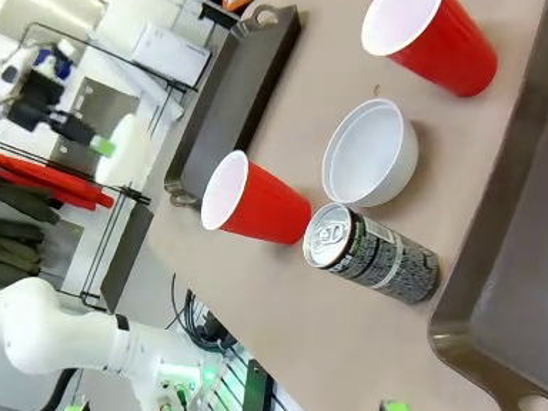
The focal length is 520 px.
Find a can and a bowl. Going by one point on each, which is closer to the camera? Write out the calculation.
Can: at (346, 244), depth ≈ 36.7 cm
Bowl: at (371, 151), depth ≈ 52.9 cm
Compare the depths: 36.7 < 52.9
Answer: can
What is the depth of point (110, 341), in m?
0.937
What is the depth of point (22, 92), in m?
0.708
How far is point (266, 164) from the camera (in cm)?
75.7
